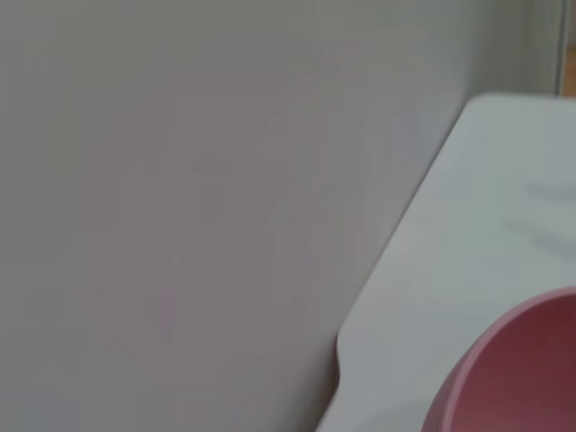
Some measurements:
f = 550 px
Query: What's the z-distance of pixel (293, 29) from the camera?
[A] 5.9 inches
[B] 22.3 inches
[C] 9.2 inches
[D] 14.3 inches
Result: [D]
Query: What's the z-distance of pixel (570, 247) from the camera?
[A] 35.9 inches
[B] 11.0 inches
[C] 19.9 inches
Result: [C]
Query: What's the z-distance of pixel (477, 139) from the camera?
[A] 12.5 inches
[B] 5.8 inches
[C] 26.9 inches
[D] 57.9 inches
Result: [C]
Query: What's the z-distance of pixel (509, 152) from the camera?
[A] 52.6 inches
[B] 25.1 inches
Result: [B]
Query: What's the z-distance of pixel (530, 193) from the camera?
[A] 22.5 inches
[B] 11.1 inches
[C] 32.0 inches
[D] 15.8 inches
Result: [A]
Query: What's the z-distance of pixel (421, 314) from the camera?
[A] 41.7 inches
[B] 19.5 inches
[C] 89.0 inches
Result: [B]
